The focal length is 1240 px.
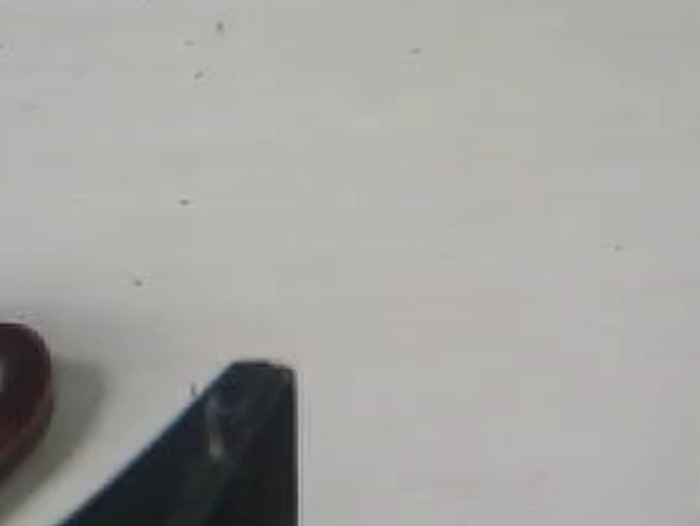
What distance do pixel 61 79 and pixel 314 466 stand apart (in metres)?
0.229

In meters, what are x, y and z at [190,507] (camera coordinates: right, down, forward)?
(-0.011, 0.017, 0.092)

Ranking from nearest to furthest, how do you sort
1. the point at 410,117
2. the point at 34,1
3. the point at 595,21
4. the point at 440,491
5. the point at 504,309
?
1. the point at 440,491
2. the point at 504,309
3. the point at 410,117
4. the point at 595,21
5. the point at 34,1

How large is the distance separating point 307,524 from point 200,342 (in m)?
0.076

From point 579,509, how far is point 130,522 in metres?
0.245

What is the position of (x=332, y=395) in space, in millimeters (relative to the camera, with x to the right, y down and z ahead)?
(-4, 37, 359)

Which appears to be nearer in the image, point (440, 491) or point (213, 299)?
point (440, 491)

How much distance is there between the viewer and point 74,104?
0.488 metres

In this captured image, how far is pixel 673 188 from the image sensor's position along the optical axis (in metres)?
0.414

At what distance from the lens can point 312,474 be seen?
34.0cm

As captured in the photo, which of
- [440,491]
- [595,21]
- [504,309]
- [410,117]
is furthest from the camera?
[595,21]

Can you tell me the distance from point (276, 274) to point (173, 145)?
8.5cm

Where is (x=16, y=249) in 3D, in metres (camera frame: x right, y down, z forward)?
(-0.107, -0.006, 0.425)

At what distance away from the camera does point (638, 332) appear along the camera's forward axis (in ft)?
1.195

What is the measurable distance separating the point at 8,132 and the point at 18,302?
0.097 metres

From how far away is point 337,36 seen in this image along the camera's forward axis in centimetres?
50.9

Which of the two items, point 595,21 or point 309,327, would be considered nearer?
point 309,327

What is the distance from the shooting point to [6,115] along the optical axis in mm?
487

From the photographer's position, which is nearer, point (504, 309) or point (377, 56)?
point (504, 309)

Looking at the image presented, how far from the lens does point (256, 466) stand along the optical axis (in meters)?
0.103

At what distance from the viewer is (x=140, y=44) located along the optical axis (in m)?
0.518

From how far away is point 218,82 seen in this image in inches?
19.32

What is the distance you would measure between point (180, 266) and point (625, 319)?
5.57 inches
